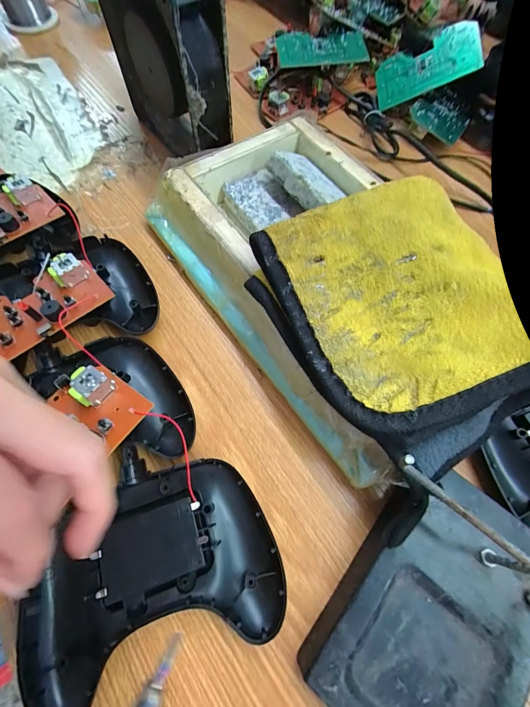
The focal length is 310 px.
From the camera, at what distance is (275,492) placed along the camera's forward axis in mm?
188

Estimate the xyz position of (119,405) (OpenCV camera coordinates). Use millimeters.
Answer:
(-86, 31, 183)

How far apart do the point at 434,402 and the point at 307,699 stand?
0.160m

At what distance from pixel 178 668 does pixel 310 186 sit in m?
0.296

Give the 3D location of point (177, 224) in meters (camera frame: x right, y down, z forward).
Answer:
(-0.069, -0.102, 0.244)

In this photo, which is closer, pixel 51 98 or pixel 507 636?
pixel 507 636

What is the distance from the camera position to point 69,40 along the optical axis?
0.369 metres

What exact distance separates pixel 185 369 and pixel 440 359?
0.516 feet

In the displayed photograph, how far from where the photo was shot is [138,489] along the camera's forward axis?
0.581ft

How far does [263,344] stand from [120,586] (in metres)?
0.155

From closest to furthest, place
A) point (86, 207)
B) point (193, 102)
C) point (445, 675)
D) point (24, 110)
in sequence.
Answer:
point (445, 675) < point (193, 102) < point (86, 207) < point (24, 110)

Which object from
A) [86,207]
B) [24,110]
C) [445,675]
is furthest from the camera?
[24,110]

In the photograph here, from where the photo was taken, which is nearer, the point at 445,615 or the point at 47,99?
the point at 445,615

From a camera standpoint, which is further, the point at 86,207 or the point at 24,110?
the point at 24,110

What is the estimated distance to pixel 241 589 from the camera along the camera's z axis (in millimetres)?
164

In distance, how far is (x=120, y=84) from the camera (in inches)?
13.26

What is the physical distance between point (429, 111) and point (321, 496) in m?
0.375

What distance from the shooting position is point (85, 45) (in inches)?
14.51

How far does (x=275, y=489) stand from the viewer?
0.189 metres

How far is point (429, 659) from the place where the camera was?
0.149 metres

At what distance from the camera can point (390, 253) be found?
176 millimetres

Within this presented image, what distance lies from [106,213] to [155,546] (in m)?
0.259

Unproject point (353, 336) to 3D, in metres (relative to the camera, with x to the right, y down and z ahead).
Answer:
(0.048, -0.009, 0.167)
